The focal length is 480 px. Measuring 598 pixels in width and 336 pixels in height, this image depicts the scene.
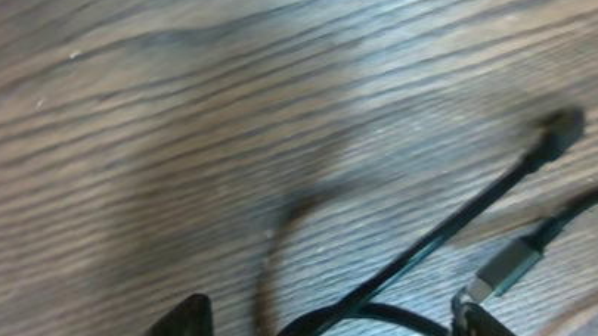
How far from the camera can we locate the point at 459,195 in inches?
6.72

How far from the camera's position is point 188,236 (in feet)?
0.571

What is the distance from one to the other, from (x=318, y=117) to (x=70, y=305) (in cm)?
11.2

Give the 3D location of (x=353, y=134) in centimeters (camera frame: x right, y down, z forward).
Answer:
(1.9, -1.2, 16.6)

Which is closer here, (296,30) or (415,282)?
(296,30)

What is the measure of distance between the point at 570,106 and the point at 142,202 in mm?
155

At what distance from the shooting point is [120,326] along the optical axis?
0.182 m

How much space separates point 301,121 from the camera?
0.165 meters

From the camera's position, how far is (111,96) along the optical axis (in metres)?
0.163

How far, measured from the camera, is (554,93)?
0.533 feet

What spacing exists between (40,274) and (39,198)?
0.092 feet

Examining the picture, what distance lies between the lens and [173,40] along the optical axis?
0.523ft

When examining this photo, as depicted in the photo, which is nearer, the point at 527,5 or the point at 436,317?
the point at 527,5

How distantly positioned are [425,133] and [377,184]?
2.5 centimetres

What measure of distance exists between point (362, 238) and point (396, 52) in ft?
0.220

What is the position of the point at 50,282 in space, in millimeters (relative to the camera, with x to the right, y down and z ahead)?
(-87, 40, 178)

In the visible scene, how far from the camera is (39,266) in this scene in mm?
177

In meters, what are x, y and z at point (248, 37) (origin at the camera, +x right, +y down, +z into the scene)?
(-0.016, -0.043, 0.159)

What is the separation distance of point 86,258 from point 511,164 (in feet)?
0.509

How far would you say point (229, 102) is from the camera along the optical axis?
0.537ft
